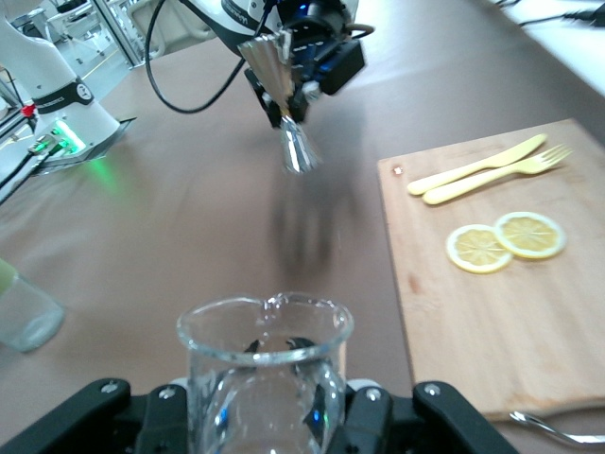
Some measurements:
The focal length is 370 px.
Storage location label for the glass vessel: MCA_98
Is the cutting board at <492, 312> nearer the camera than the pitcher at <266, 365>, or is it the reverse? pitcher
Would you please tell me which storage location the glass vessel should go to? The glass vessel should go to location MCA_98.
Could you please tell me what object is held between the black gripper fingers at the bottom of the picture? A clear glass beaker
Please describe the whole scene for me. A gripper holds a clear glass vessel in the foreground above a brownish-grey table, while another robot arm holds a shiny metal double-cone cup. On the right, a wooden board carries a pale yellow knife and fork along with two citrus slices. Part of a white robot with a green light is visible at the upper left.
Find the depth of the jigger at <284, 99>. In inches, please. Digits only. 14.1
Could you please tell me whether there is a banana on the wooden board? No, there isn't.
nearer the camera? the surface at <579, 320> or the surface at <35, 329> surface at <579, 320>
